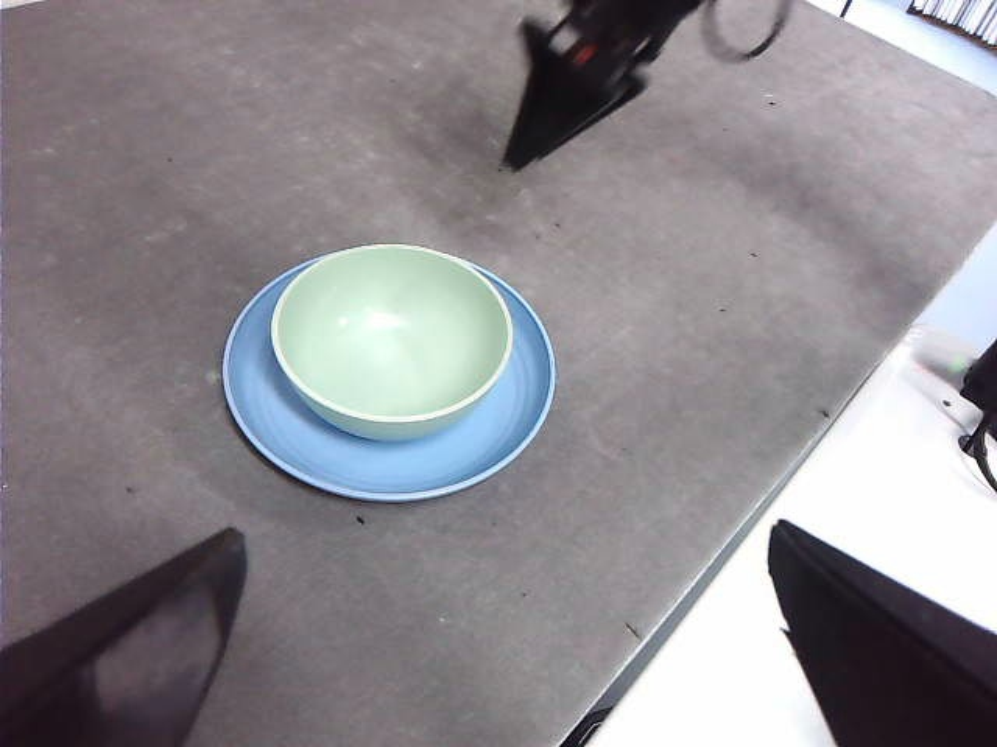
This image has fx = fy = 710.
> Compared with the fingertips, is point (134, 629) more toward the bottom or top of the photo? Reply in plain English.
Point (134, 629) is closer to the bottom edge than the fingertips.
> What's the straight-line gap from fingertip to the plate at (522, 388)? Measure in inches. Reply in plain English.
About 13.2 in from the plate at (522, 388).
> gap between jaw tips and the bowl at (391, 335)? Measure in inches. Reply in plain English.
The fingertips are 14.2 in from the bowl at (391, 335).
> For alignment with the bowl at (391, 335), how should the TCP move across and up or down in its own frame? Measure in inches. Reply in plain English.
In the gripper's frame, pointing the fingers straight at the bowl at (391, 335) calls for a shift of 3.1 in left and 2.7 in down.
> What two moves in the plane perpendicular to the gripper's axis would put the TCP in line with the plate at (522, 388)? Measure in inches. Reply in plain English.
To center the plate at (522, 388) on the tool axis, the gripper moves 0.3 in right and 3.8 in down.
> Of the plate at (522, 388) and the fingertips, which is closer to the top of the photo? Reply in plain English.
The plate at (522, 388) is closer to the top edge than the fingertips.
